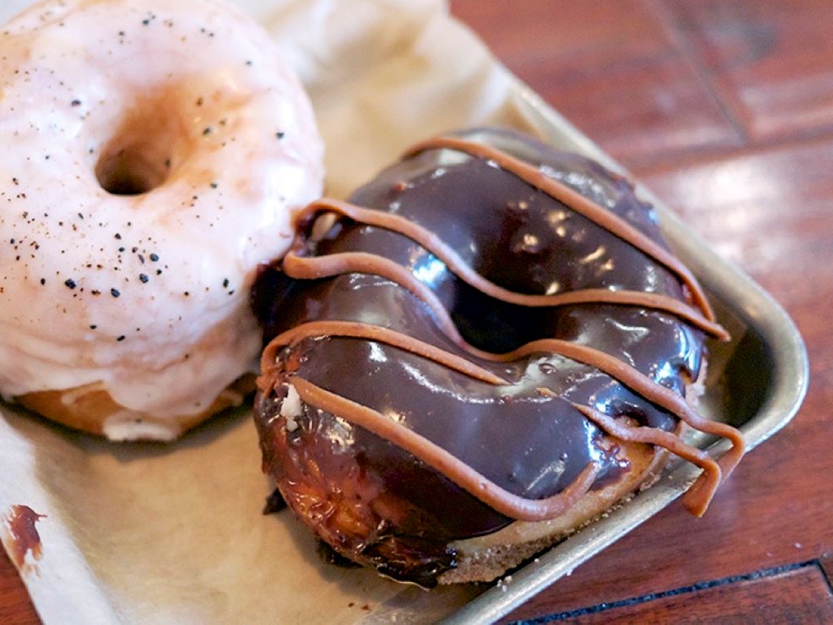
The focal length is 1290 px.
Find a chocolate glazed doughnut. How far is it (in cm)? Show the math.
Location: (479, 359)
Opposite edges: (266, 462), (681, 264)
Apparent size = sqrt((681 - 266)**2 + (462 - 264)**2) = 460 px
Real size ~ 9.0 cm
Depth = focal length * real size / apparent size = 1290 * 9.0 / 460 = 25.2 cm
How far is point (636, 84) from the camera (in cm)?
36.4
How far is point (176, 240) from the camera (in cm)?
26.0
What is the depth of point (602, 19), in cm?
38.2
